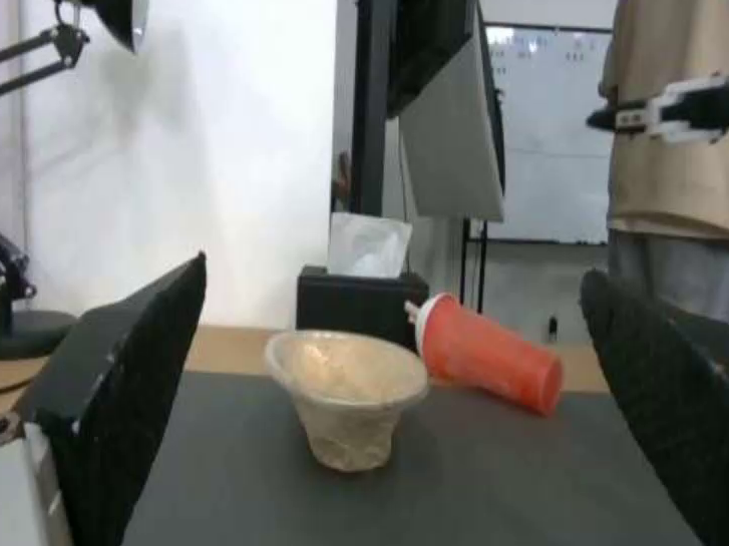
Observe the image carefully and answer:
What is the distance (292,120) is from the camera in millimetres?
845

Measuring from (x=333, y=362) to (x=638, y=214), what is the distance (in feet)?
3.149

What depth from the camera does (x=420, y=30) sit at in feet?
2.944

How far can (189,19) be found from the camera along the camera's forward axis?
0.823 metres

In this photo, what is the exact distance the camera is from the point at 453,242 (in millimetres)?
2905

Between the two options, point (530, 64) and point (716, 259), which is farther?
point (530, 64)

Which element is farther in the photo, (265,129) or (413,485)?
(265,129)

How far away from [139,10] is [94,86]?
0.642 feet

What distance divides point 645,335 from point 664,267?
1228 mm

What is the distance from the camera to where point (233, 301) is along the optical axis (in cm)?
85.6

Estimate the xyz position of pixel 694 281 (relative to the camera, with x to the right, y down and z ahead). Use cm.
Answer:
(73.8, 1.4, 110.2)

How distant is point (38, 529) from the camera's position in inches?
2.41

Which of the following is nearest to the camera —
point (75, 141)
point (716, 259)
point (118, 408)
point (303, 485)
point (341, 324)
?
point (118, 408)

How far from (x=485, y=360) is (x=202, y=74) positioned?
0.591m

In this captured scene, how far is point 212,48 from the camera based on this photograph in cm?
82.9

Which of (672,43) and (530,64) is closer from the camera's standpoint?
(672,43)

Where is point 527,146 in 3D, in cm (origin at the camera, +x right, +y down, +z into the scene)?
(88.9, -51.9, 269.9)

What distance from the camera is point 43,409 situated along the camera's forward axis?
2.99 inches

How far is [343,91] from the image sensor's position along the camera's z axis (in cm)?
276.9

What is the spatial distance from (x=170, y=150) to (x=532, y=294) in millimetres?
2474

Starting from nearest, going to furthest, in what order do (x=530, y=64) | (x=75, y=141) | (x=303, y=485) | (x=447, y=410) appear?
(x=303, y=485) < (x=447, y=410) < (x=75, y=141) < (x=530, y=64)

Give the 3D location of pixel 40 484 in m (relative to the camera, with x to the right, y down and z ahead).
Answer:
(-0.048, 0.023, 0.069)

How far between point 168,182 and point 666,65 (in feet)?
3.579
